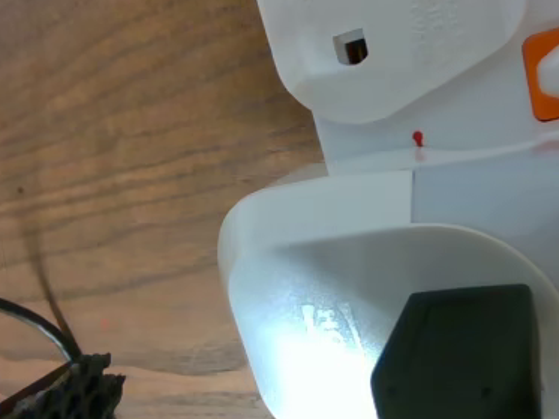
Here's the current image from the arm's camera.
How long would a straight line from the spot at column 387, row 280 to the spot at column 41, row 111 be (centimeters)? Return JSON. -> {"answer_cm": 14.9}
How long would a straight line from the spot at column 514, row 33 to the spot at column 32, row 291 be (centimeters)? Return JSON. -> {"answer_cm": 20.2}
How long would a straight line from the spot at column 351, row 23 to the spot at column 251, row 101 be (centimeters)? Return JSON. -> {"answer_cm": 5.2}
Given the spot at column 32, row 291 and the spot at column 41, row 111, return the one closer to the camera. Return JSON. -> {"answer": "spot at column 41, row 111"}
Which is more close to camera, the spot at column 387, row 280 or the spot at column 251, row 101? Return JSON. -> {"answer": "spot at column 387, row 280"}
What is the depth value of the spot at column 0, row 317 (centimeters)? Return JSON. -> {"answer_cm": 22.5}
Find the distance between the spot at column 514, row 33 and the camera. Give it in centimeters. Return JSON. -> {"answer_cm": 8.1}
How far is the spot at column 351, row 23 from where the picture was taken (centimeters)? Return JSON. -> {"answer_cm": 9.2}
